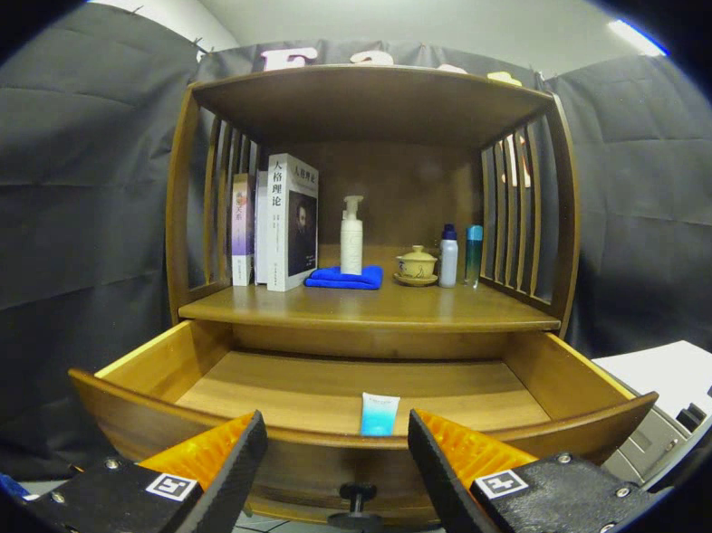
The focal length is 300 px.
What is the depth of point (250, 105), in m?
0.396
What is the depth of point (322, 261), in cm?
68.9
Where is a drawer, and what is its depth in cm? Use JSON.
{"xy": [206, 375], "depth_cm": 40.3}
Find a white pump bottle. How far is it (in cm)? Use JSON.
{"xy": [351, 225], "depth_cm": 56.3}
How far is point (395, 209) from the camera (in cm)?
64.8
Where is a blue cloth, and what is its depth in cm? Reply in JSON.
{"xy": [328, 277], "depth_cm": 54.5}
